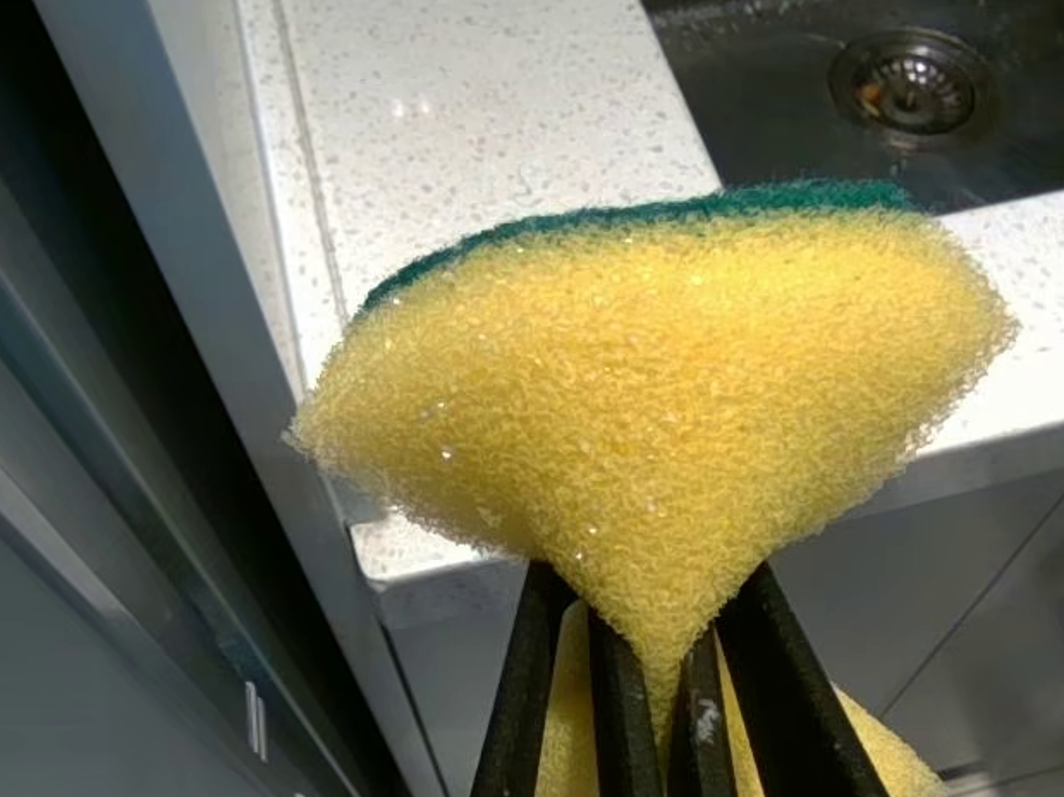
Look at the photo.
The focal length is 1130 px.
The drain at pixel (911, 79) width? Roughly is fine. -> Roughly 11 cm.
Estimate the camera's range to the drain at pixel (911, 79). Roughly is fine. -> Its depth is about 75 cm.
